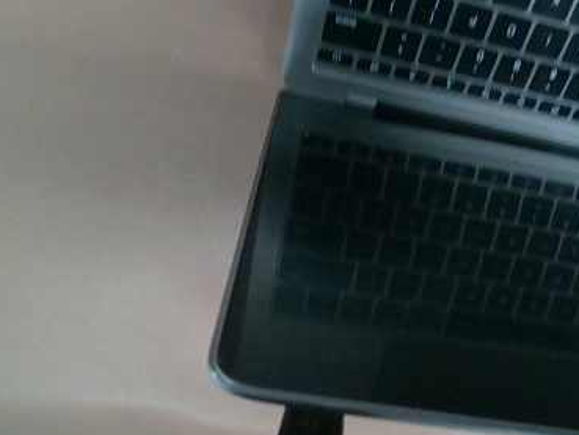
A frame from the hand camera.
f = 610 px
Q: what is distance of the point at 564,231 to the camera
[A] 0.249 m
[B] 0.067 m
[C] 0.035 m
[D] 0.130 m
A: A
Q: what is distance of the point at 284,208 to the camera
[A] 0.153 m
[B] 0.221 m
[C] 0.320 m
A: B
Q: what is distance of the point at 339,65 to the camera
[A] 0.456 m
[B] 1.127 m
[C] 0.290 m
[D] 0.717 m
A: C
